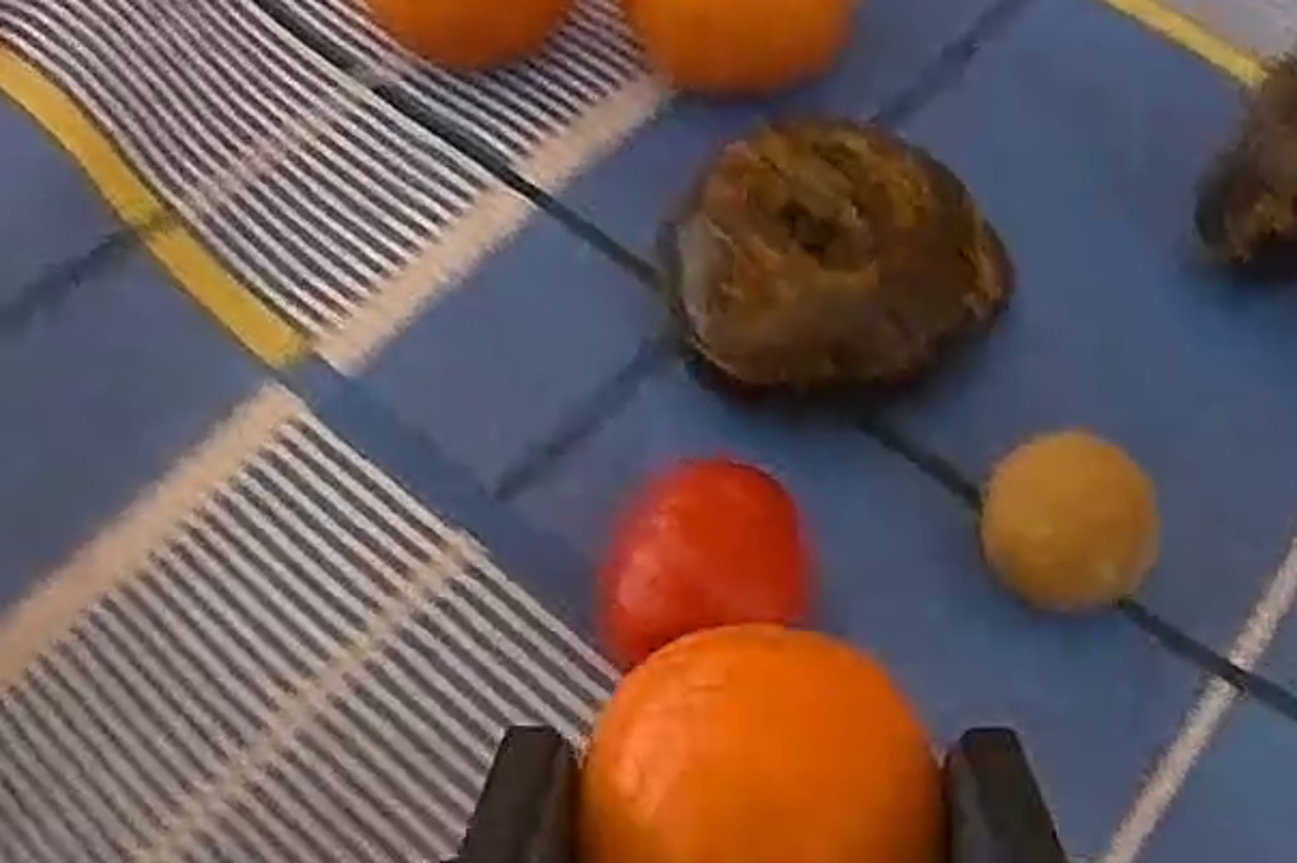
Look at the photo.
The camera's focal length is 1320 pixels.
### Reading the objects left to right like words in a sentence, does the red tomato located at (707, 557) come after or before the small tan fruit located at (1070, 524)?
Before

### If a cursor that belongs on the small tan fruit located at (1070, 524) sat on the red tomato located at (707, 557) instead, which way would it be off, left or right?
Left

